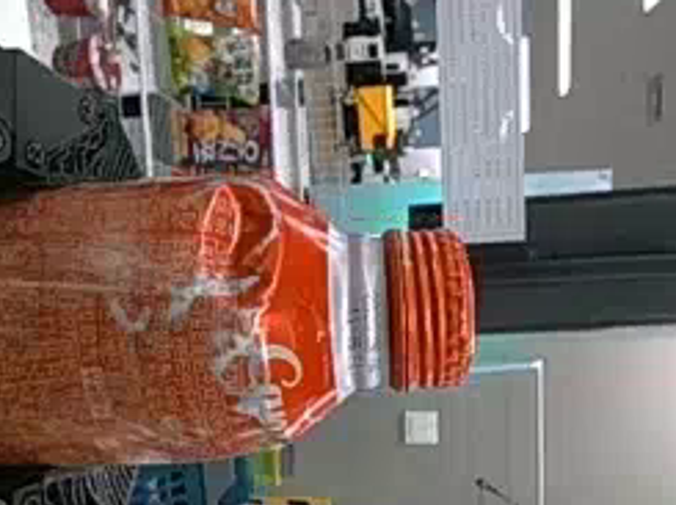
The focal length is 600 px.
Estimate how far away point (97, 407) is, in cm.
12.7
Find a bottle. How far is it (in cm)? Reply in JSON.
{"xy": [92, 324], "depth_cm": 12.3}
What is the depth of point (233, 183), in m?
0.134
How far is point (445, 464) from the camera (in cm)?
227.5
